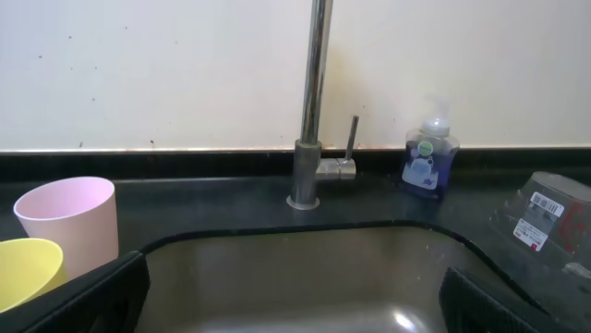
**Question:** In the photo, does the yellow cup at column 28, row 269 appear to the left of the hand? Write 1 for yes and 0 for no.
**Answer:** 1

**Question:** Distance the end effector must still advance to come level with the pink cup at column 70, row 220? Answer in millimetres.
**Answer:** 125 mm

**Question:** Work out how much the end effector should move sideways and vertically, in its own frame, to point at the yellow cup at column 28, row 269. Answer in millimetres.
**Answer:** 200 mm to the left; 98 mm down

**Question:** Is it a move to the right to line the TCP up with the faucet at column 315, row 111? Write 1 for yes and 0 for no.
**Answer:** 1

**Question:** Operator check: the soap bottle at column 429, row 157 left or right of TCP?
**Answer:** Right

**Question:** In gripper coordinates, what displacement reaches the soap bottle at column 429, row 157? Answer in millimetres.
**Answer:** 206 mm to the right; 135 mm down; 358 mm forward

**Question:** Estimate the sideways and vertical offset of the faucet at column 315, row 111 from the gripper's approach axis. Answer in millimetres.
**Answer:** 21 mm to the right; 49 mm down

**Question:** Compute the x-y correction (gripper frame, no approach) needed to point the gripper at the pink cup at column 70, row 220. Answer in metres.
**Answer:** 0.191 m to the left; 0.084 m down

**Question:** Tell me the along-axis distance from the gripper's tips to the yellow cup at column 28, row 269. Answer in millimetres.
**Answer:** 85 mm

